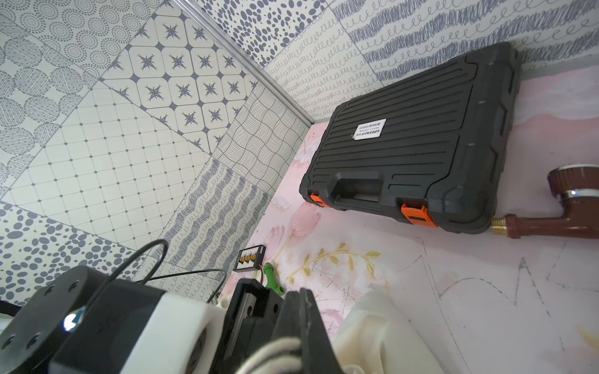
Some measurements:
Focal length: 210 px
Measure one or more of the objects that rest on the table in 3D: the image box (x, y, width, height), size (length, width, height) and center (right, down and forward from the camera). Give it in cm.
black plastic tool case: [300, 42, 220, 192]; [33.7, 26.0, 8.0]; [18.0, -6.4, 41.6] cm

